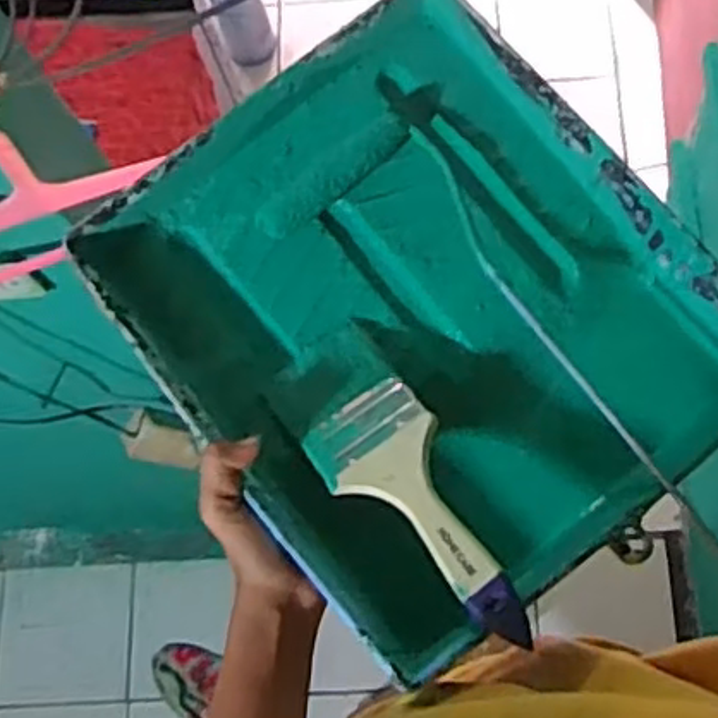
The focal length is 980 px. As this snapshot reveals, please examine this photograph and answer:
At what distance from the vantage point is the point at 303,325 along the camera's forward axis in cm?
60.0

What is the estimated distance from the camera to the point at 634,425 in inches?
22.40

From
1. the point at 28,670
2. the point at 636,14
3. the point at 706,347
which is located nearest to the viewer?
the point at 706,347

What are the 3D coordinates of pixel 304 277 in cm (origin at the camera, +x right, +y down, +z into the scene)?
(-3.3, -5.1, 60.8)

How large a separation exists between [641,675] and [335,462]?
20.0 cm

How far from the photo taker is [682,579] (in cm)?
210.0

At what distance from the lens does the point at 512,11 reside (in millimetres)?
2724

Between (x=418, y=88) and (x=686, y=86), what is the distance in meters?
1.916

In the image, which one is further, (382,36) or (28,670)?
(28,670)

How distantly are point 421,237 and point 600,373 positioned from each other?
0.139 m

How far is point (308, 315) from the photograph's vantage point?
1.978 ft

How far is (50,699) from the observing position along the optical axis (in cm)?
227.1

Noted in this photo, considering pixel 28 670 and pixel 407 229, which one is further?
pixel 28 670

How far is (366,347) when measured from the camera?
592 millimetres

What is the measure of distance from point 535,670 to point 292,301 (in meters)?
0.260

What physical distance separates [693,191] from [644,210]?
1.491 meters

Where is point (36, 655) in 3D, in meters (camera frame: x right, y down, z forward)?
(-0.744, 0.687, 2.307)

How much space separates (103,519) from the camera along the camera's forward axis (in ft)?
7.775

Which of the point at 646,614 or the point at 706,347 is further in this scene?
the point at 646,614

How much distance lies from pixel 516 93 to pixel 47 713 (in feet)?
6.816

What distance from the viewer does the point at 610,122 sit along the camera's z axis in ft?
8.764

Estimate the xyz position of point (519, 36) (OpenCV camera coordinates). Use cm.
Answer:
(45.2, -90.4, 272.4)

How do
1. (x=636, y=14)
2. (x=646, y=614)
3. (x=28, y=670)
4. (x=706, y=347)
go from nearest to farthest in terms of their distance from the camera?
(x=706, y=347) < (x=646, y=614) < (x=28, y=670) < (x=636, y=14)
